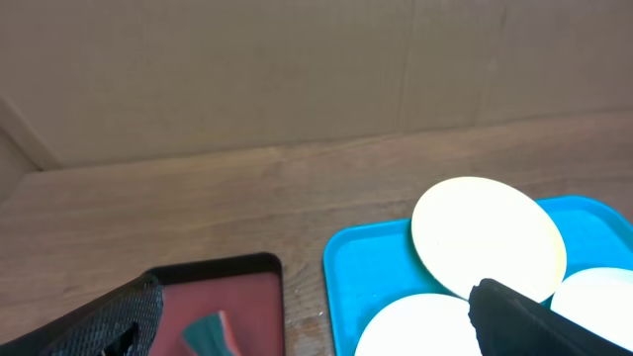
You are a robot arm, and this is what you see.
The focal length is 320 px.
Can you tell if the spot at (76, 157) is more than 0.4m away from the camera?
yes
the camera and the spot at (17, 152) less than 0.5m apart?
no
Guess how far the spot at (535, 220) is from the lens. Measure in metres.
0.430
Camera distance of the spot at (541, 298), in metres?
0.363
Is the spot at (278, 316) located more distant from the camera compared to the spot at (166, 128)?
no
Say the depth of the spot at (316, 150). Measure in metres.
0.593
